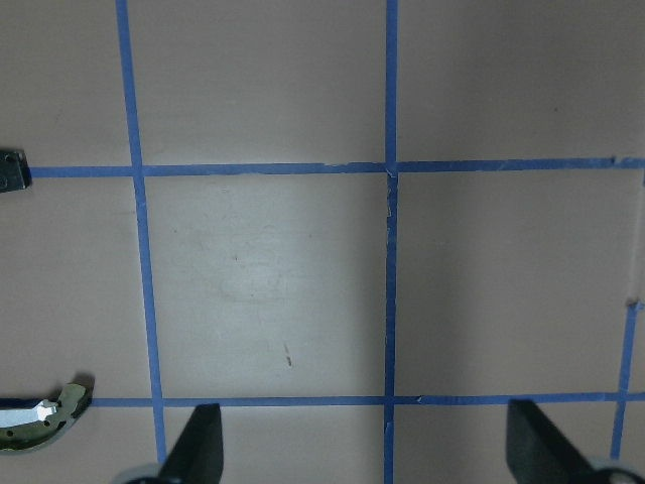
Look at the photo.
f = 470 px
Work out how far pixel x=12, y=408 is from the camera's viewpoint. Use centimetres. 46.7 cm
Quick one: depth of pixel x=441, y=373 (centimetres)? 48.1 cm
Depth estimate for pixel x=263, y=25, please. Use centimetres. 41.7 cm
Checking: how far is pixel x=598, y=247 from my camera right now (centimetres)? 45.4 cm
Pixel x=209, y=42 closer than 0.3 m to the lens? nope
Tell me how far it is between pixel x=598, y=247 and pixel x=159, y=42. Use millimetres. 455 mm
